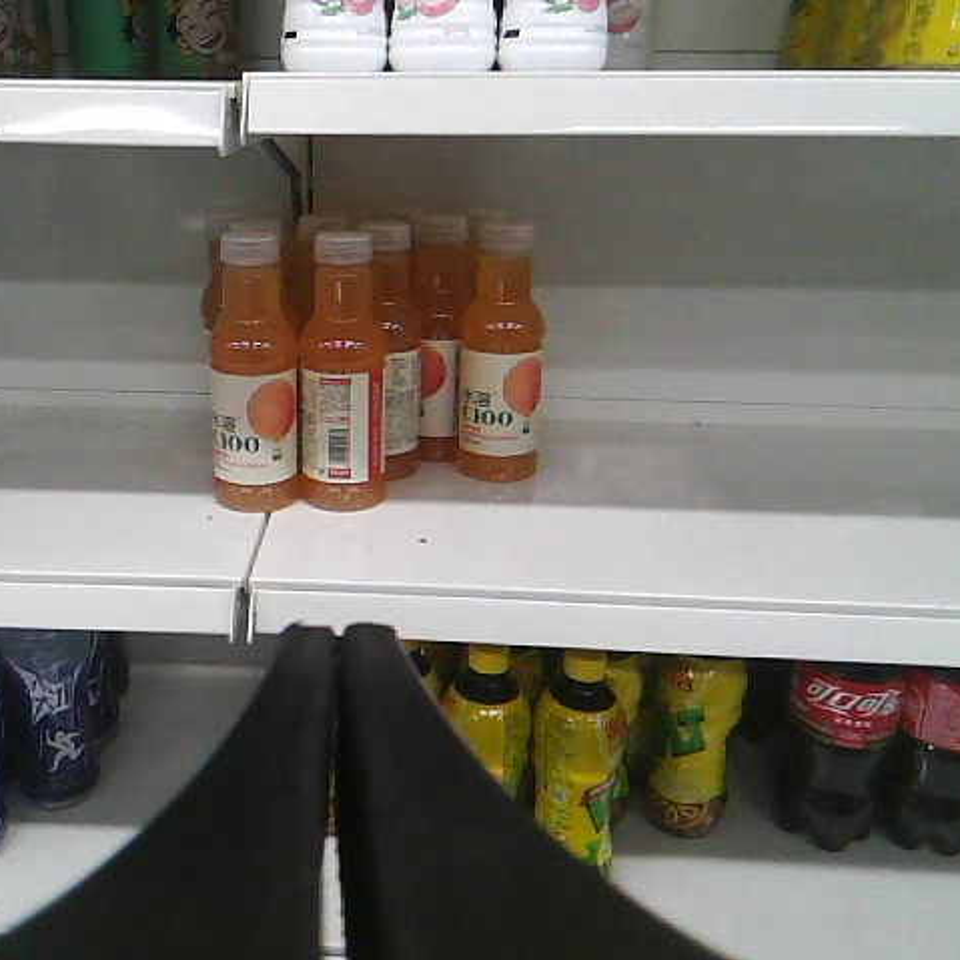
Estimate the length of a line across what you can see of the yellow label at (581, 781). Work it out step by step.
True size ≈ 5.2 cm
Edges: (538, 777), (611, 785)
Size in the image = √((611 - 538)² + (785 - 777)²) = 73 px
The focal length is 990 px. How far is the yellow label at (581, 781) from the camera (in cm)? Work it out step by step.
Distance from the camera = focal length × true size / size in the image = 990 × 5.2 / 73 = 70.5 cm
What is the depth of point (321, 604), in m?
0.619
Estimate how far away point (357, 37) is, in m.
0.584
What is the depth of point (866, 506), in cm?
73.2
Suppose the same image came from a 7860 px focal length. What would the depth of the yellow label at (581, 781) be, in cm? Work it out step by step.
Distance from the camera = focal length × true size / size in the image = 7860 × 5.2 / 73 = 559.9 cm
